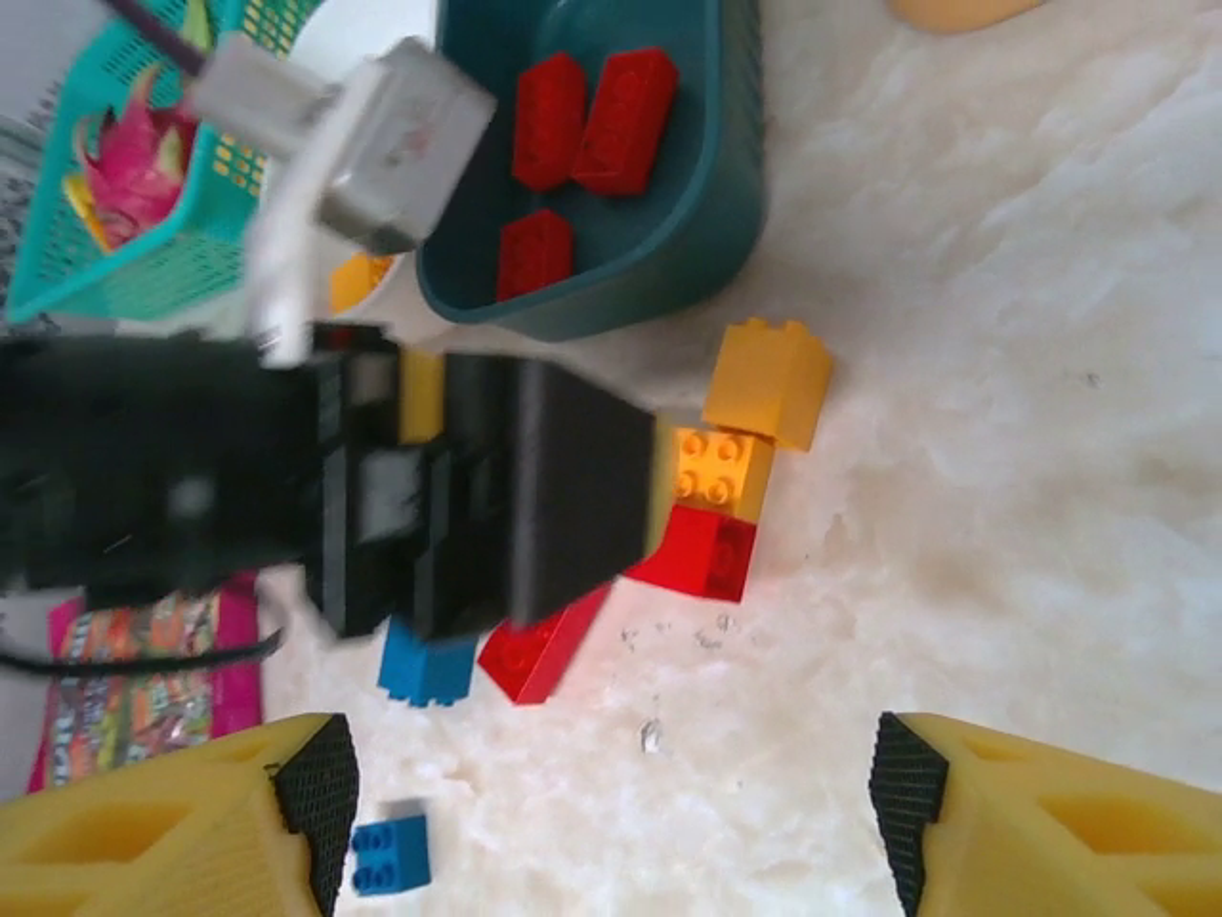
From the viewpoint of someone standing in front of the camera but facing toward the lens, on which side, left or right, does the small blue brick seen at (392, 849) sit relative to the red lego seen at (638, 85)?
Right.
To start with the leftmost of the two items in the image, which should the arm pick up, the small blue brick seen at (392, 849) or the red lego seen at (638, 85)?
The small blue brick.
